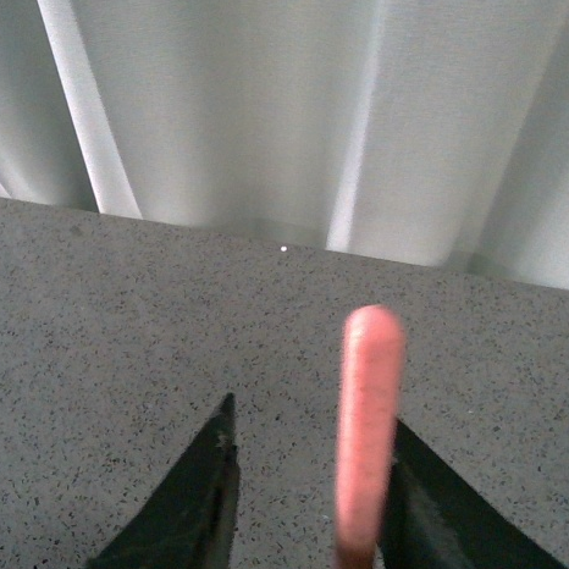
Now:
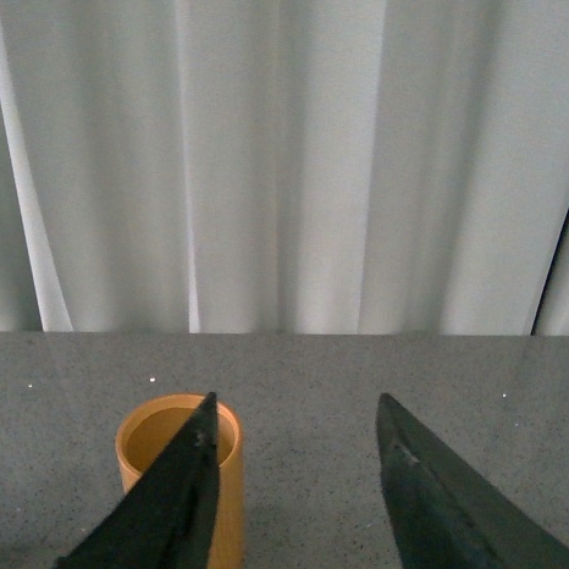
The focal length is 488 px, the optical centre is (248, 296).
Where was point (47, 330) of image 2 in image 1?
[104, 212]
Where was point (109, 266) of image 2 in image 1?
[201, 119]
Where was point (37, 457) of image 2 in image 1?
[48, 480]
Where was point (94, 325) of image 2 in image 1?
[173, 217]
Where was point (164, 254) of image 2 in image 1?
[303, 104]
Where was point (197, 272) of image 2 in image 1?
[365, 152]
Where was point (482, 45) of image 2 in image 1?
out of view
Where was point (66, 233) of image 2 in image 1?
[121, 49]
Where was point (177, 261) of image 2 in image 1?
[326, 121]
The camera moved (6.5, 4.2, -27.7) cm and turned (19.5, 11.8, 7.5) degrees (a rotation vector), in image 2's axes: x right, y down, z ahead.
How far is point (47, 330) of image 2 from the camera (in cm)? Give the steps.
Match in image 1: (104, 212)
Lens distortion: small
Corrected for the turn = (104, 212) rotated by (-19.5, -11.8, -7.5) degrees = (-16, 409)
Disparity in y = 409 - 330 = 79 px
Pixels from centre = 409 - 296 = 113 px
Depth = (focal length * move down - pixels from centre * move ahead) / disparity = (488 * 4.2 - 113 * (-27.7)) / 79 = (2049.6 - (-3130.1)) / 79 = 5179.7 / 79 = 65.6 cm
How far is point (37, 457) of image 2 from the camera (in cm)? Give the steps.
Match in image 1: (48, 480)
Lens distortion: small
Corrected for the turn = (48, 480) rotated by (-19.5, -11.8, -7.5) degrees = (-105, 799)
Disparity in y = 799 - 457 = 342 px
Pixels from centre = 799 - 296 = 503 px
Depth = (focal length * move down - pixels from centre * move ahead) / disparity = (488 * 4.2 - 503 * (-27.7)) / 342 = (2049.6 - (-13933.1)) / 342 = 15982.7 / 342 = 46.7 cm
